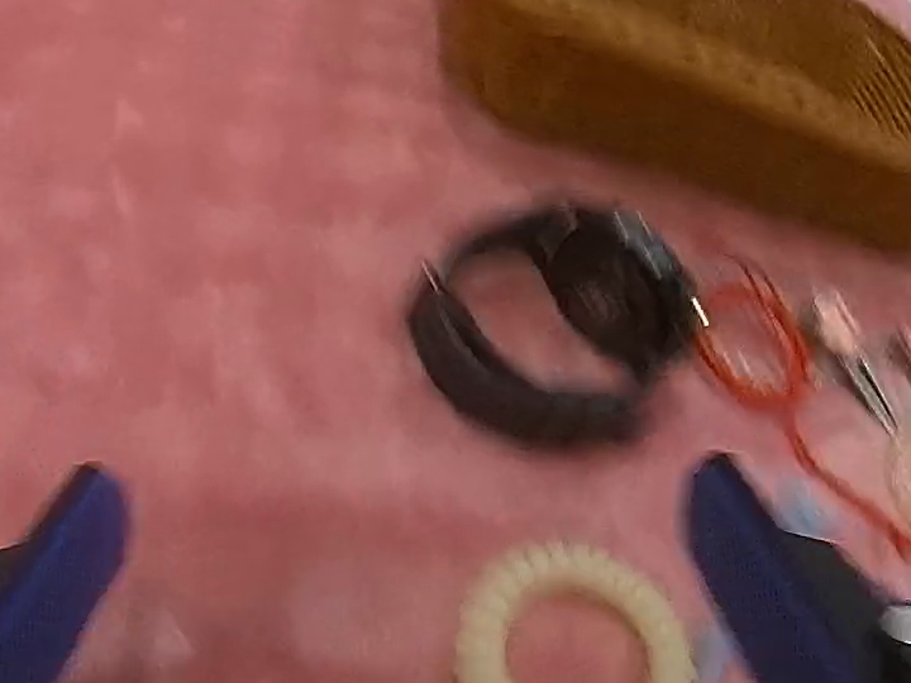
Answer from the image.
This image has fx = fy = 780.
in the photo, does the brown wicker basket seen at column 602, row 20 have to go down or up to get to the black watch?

down

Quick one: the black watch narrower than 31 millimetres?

no

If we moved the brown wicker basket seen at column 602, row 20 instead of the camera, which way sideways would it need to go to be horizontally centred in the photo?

left

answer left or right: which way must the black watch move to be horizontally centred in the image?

left

